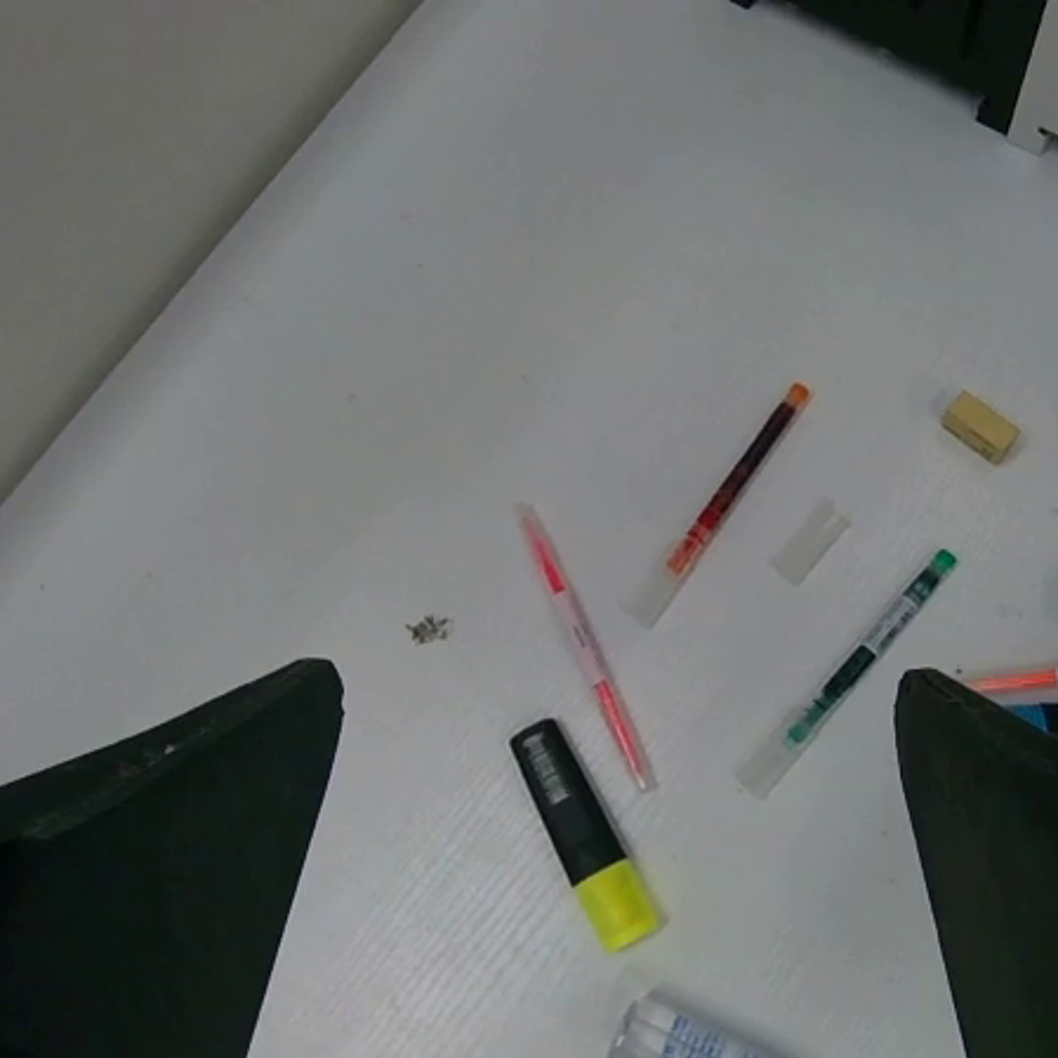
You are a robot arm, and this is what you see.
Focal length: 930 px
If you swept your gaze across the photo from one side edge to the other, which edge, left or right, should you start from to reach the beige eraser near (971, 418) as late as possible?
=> Left
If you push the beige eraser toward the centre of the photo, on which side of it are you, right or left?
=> Right
